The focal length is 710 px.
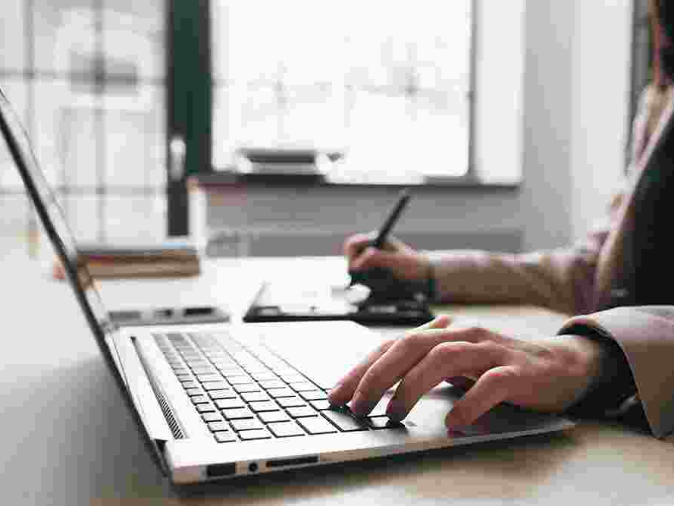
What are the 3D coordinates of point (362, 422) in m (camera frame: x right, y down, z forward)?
(0.01, 0.10, 0.41)

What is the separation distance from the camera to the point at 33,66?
8.82 feet

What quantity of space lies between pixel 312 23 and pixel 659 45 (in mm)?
1925

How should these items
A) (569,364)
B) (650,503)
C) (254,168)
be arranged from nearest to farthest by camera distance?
1. (650,503)
2. (569,364)
3. (254,168)

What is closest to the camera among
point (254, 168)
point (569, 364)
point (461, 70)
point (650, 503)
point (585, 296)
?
point (650, 503)

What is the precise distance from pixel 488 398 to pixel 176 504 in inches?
7.3

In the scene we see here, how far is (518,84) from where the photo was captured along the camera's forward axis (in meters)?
2.92

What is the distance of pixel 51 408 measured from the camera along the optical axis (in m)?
0.50

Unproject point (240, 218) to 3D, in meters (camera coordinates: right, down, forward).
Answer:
(-0.35, -0.13, 2.58)

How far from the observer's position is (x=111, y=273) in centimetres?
132

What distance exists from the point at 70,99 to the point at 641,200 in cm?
229

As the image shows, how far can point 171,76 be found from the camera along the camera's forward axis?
2.66 metres

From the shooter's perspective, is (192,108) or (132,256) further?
(192,108)

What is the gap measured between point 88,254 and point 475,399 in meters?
1.06

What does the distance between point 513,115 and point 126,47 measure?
157cm

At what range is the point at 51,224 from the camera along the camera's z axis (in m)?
0.37

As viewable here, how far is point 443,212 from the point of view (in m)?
2.80

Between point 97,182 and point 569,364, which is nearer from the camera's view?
point 569,364

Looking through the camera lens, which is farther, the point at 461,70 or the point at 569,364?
the point at 461,70

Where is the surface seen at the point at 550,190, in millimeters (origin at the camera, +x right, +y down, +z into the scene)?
(888, -259, 2959)

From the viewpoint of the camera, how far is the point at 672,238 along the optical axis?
106 cm

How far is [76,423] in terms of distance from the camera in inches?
18.1

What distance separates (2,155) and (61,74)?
0.50m
